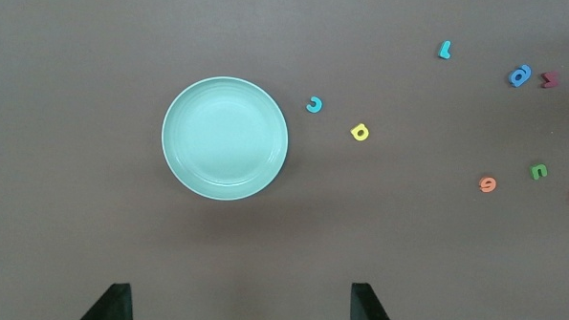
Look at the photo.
What 3D move, in the hand's own frame, puts the fingertips on the plate at x=223, y=132?
Options: right 59 millimetres, up 54 millimetres, forward 440 millimetres | left 59 millimetres, up 54 millimetres, forward 440 millimetres | right 59 millimetres, down 54 millimetres, forward 440 millimetres | left 59 millimetres, down 54 millimetres, forward 440 millimetres
=> left 59 millimetres, up 54 millimetres, forward 440 millimetres
